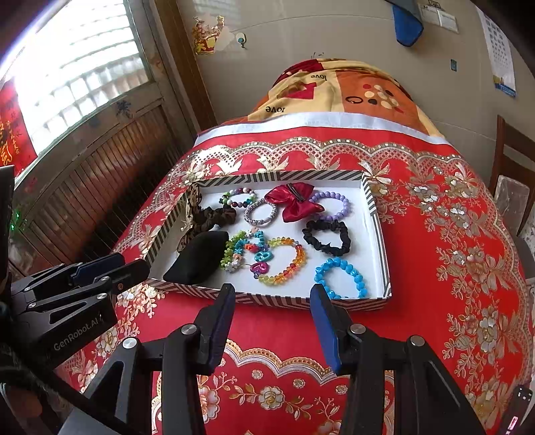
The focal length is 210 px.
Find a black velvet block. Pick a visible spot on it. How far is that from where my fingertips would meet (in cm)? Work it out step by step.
Where the fingertips would meet: at (270, 294), depth ≈ 12.9 cm
Black velvet block: at (201, 256), depth ≈ 25.0 cm
Ahead = object depth - fingertip depth = 25.0 - 12.9 = 12.1 cm
Right of the fingertips ≈ -8.6 cm
Down from the fingertips ≈ -1.3 cm
Straight-line distance = sqrt(ahead^2 + right^2 + down^2) = sqrt(12.1^2 + (-8.6)^2 + (-1.3)^2) = 14.9 cm
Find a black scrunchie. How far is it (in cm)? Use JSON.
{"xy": [324, 225], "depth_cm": 28.5}
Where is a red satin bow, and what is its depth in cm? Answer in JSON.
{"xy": [292, 194], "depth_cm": 32.0}
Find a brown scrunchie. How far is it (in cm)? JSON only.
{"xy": [207, 218], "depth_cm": 33.4}
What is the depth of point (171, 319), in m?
0.245
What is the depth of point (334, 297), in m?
0.215
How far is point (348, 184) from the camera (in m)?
0.334
